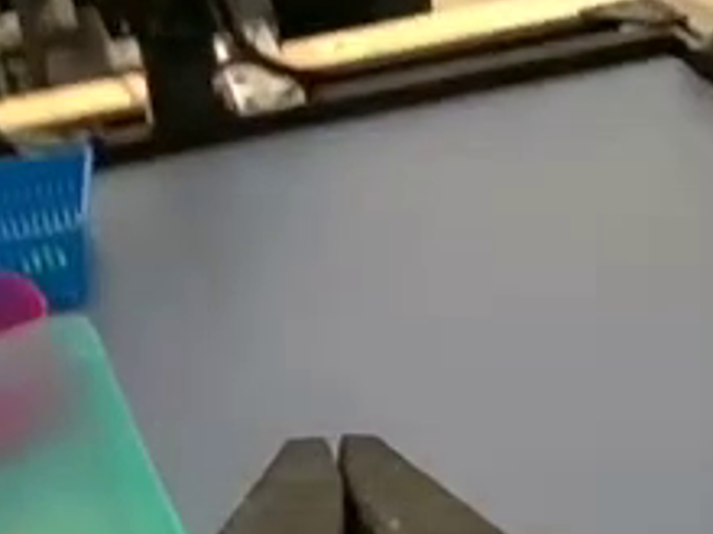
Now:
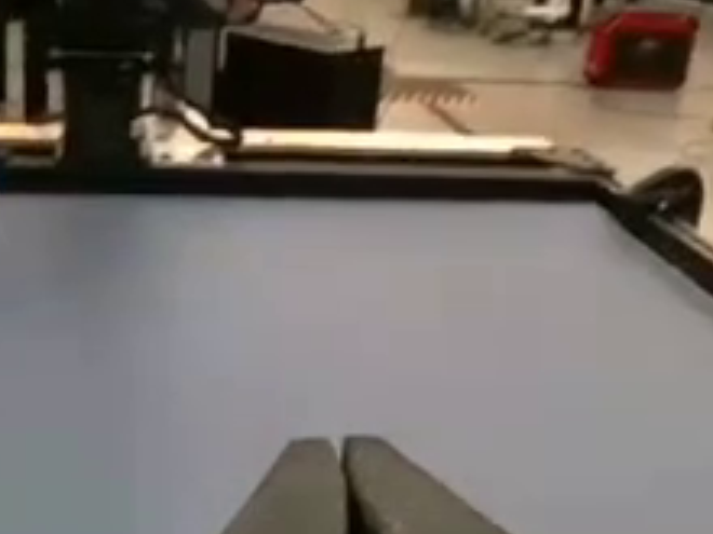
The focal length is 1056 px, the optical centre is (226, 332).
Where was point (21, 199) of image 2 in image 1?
[123, 171]
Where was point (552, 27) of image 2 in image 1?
out of view
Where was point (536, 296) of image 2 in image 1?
[629, 188]
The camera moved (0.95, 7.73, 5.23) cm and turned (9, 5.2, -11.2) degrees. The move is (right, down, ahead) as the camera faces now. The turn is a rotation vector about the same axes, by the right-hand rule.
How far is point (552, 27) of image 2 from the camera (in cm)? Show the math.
In image 1: out of view, so can't triangulate
Estimated depth ≈ 480.9 cm
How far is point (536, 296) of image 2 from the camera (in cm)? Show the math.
In image 1: (629, 188)
Lens distortion: small
Without the rotation = (629, 188) rotated by (-9, -5.2, 11.2) degrees = (525, 425)
Parallax in y = 425 − 296 = 129 px
Pixels from centre = 425 − 332 = 93 px
Depth = (focal length × move down − pixels from centre × move ahead) / parallax = (1056 × 7.73 − 93 × 5.23) / 129 = (8162.88 − 486.39) / 129 = 7676.49 / 129 = 59.5 cm
